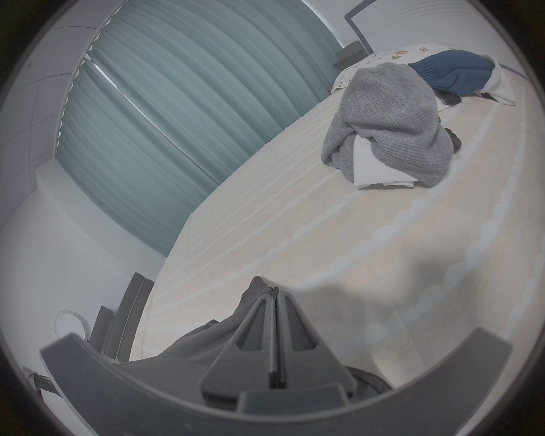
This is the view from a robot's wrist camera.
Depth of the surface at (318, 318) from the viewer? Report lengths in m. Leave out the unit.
0.12

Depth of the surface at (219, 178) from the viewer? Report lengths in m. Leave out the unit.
1.38

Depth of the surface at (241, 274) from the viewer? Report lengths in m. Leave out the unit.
0.25

